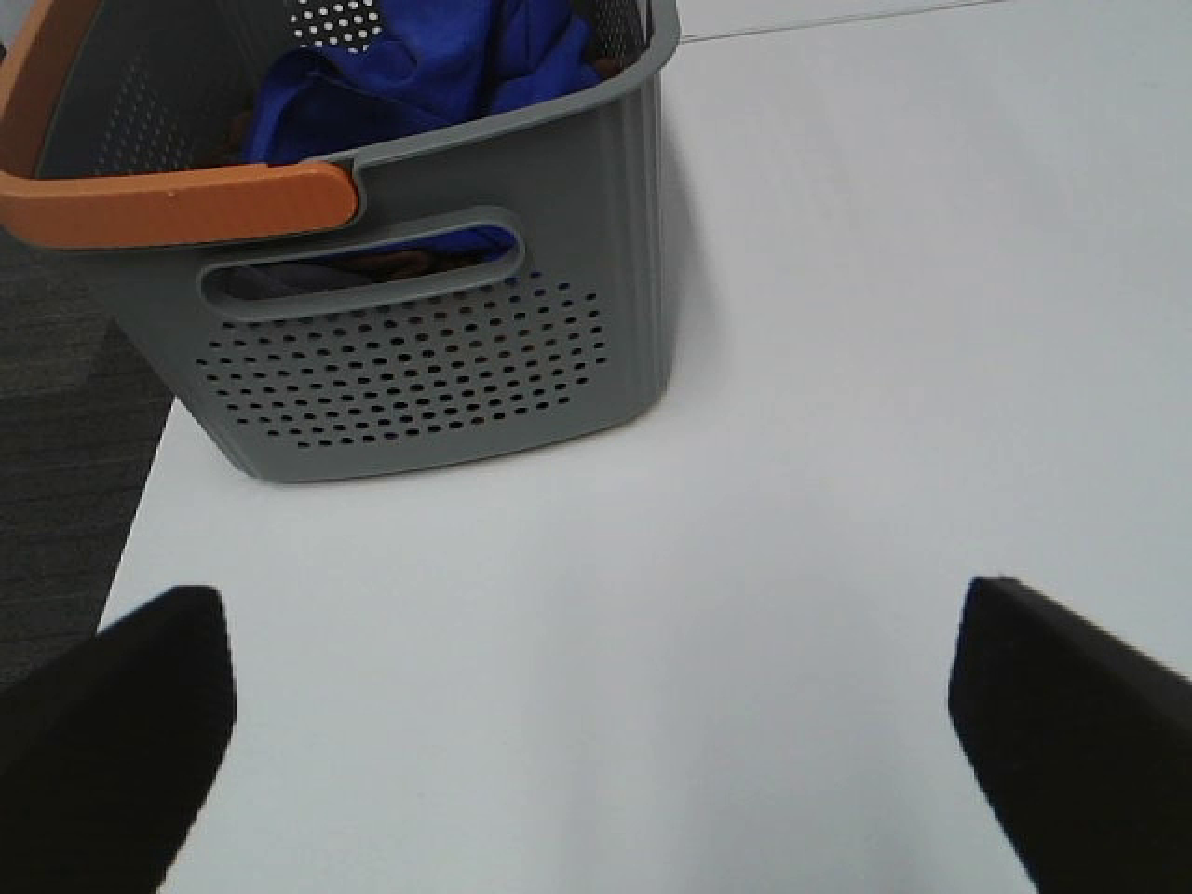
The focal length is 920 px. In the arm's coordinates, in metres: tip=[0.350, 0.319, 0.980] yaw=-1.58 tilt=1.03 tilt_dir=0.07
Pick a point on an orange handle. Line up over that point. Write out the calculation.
Orange handle: pixel (176, 200)
Going straight down, the gripper lands: below the picture
Error right in the picture ≈ -0.144 m
Error up in the picture ≈ 0.193 m
Picture right, in the arm's axes = (cos(yaw), sin(yaw)) = (cos(-1.58), sin(-1.58)) = (-0.009, -1.000)
Picture up, in the arm's axes = (-sin(yaw), cos(yaw)) = (1.000, -0.009)
Move = error right · picture right + error up · picture up = -0.144 · (-0.009, -1.000) + 0.193 · (1.000, -0.009) = (0.194, 0.142) m
New position = tip + move = (0.350, 0.319) + (0.194, 0.142) = (0.544, 0.461) m
Length of the move = √(0.194² + 0.142²) = 0.240 m
Lined up before the move (within 0.02 m)? 0.240 ≥ 0.02, so no
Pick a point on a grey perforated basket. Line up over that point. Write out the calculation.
Grey perforated basket: pixel (447, 354)
Going straight down, the gripper lands: below the picture
Error right in the picture ≈ -0.078 m
Error up in the picture ≈ 0.208 m
Picture right, in the arm's axes = (cos(yaw), sin(yaw)) = (cos(-1.58), sin(-1.58)) = (-0.009, -1.000)
Picture up, in the arm's axes = (-sin(yaw), cos(yaw)) = (1.000, -0.009)
Move = error right · picture right + error up · picture up = -0.078 · (-0.009, -1.000) + 0.208 · (1.000, -0.009) = (0.209, 0.076) m
New position = tip + move = (0.350, 0.319) + (0.209, 0.076) = (0.559, 0.395) m
Length of the move = √(0.209² + 0.076²) = 0.222 m
Lined up before the move (within 0.02 m)? 0.222 ≥ 0.02, so no
